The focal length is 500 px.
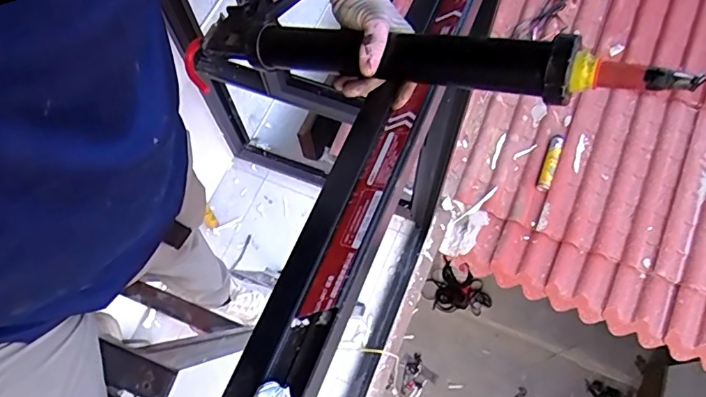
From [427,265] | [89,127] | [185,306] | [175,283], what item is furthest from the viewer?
[427,265]

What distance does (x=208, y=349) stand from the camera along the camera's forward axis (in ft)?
2.600

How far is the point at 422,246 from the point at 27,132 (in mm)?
2567

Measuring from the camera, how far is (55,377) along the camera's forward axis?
48.6 centimetres

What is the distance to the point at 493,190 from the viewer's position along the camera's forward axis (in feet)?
9.331

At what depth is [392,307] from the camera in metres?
2.525

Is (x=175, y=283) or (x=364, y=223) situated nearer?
(x=364, y=223)

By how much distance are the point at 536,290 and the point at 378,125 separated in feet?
8.104

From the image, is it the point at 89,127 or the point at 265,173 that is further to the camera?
the point at 265,173

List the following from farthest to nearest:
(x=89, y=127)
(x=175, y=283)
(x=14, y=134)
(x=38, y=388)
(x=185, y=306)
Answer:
1. (x=175, y=283)
2. (x=185, y=306)
3. (x=38, y=388)
4. (x=89, y=127)
5. (x=14, y=134)

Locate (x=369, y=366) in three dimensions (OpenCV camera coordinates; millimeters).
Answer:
(81, 804, 2425)

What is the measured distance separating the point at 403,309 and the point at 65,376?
2.172m

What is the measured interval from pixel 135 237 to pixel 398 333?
2168 mm

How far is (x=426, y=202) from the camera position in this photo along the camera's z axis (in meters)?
2.568

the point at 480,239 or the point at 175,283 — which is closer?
the point at 175,283

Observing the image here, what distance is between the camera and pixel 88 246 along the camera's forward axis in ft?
1.272

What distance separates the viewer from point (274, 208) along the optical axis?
2843 mm

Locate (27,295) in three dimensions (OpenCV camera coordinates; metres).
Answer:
(-0.249, 0.074, 0.383)

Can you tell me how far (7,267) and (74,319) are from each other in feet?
0.713

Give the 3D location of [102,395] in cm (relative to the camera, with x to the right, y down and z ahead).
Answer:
(-27.1, 21.3, 54.5)

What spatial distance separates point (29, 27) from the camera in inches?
9.12

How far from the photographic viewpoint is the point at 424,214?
8.716 ft

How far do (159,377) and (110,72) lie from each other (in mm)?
397
